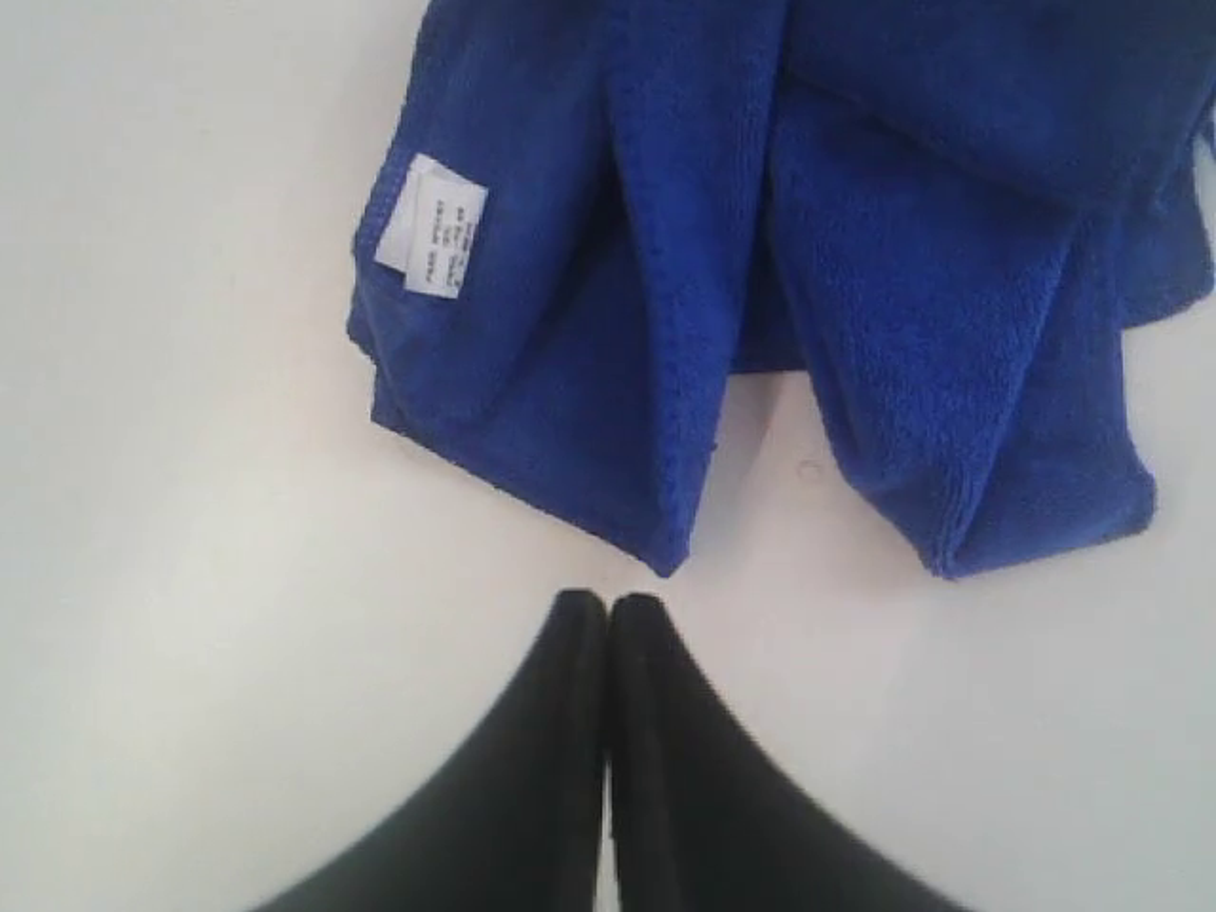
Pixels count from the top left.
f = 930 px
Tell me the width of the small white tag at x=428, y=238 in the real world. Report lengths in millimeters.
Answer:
About 17 mm
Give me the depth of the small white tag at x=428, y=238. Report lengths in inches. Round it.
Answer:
About 8 in
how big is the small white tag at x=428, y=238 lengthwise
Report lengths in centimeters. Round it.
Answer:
About 3 cm
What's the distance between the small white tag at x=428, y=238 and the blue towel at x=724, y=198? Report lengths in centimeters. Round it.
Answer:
About 6 cm
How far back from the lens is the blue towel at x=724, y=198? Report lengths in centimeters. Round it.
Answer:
About 20 cm
